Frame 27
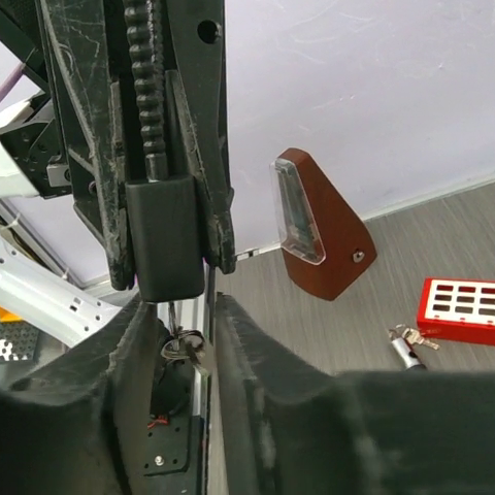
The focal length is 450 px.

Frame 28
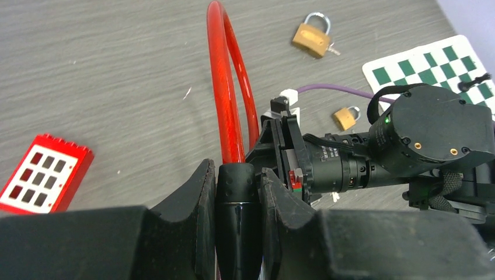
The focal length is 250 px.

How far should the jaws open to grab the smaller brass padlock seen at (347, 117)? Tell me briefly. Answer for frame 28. I'd say 3.7 centimeters.
